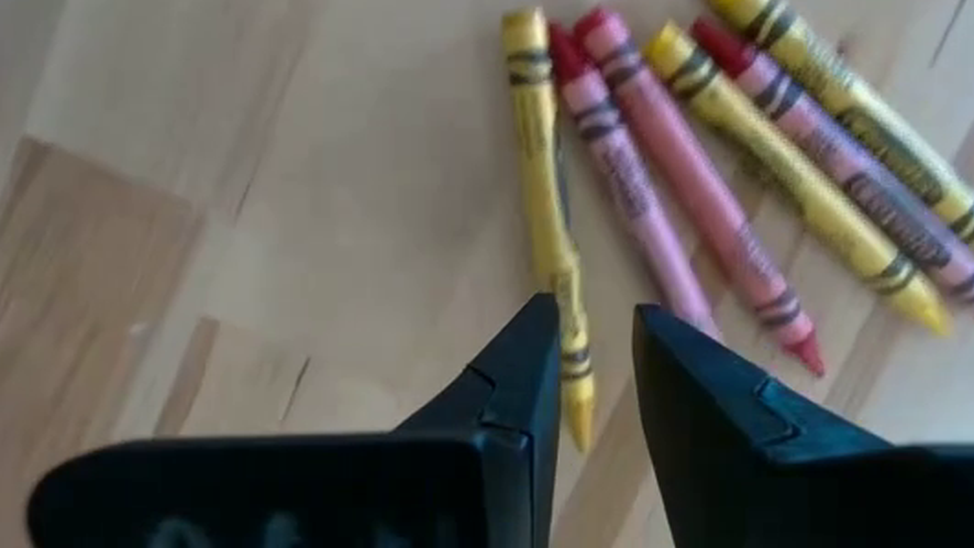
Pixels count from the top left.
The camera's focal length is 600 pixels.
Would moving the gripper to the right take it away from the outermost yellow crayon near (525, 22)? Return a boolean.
true
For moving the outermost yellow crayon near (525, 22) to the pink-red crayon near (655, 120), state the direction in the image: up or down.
down
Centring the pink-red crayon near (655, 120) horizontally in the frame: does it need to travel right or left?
left
